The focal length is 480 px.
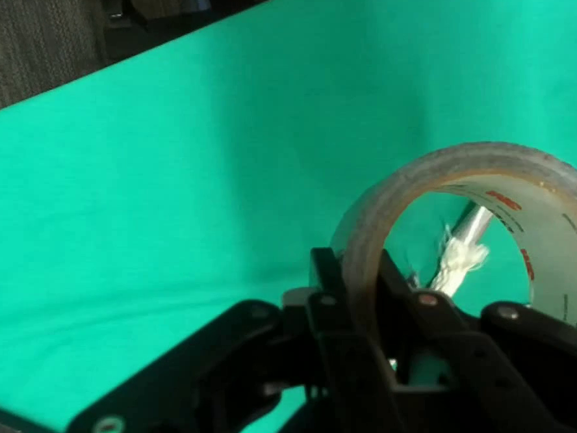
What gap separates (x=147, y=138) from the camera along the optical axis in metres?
0.36

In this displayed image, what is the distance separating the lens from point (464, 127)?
0.38 m

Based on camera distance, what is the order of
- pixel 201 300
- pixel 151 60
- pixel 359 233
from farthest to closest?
pixel 201 300
pixel 151 60
pixel 359 233

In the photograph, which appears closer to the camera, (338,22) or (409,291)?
(409,291)

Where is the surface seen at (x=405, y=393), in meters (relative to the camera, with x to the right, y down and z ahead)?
(0.023, 0.035, 0.097)

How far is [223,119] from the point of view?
1.185 feet

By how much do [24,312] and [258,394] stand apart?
0.32 metres

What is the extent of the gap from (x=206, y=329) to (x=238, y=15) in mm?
300

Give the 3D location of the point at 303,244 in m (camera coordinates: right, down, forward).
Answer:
(0.011, 0.022, 0.382)

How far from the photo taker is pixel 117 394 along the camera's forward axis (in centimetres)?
9.0

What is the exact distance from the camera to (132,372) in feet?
1.25

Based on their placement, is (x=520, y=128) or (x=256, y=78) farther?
(x=520, y=128)

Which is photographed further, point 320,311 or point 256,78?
point 256,78

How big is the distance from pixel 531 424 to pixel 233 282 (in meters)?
0.31

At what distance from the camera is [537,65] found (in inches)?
15.07

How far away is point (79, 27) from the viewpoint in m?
1.16

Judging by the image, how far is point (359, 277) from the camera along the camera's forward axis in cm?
14.7

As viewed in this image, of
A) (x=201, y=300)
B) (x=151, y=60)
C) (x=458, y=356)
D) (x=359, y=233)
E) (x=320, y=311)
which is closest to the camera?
(x=458, y=356)

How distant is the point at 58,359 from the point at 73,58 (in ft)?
3.29

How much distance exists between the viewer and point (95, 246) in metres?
0.36

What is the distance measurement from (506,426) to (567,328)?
2.08 inches

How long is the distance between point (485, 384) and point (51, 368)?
1.225 feet

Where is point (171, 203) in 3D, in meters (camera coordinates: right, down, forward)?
(-0.091, -0.010, 0.365)
